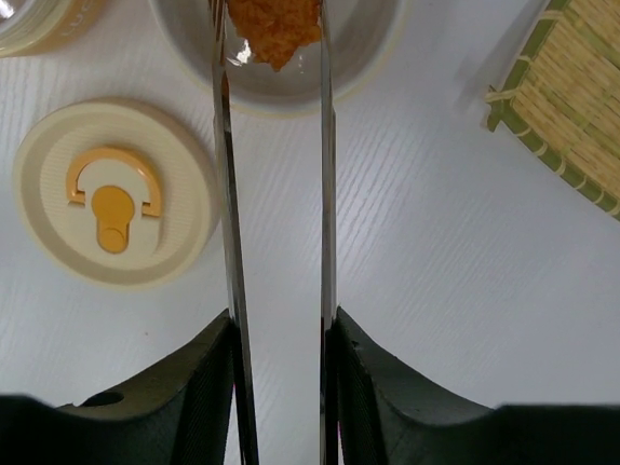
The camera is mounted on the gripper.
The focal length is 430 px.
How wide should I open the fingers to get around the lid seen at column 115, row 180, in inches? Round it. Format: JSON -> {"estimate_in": 5}
